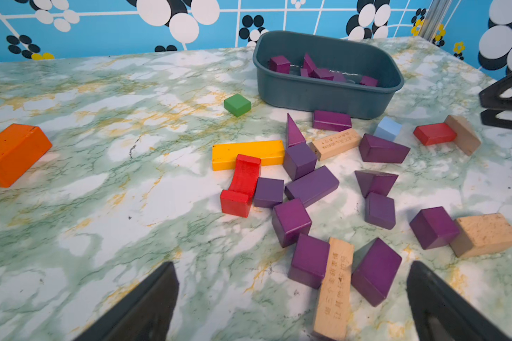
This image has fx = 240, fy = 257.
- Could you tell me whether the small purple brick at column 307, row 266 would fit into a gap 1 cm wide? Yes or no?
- no
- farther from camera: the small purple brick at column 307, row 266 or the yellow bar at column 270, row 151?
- the yellow bar
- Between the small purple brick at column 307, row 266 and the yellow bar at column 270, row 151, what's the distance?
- 14 cm
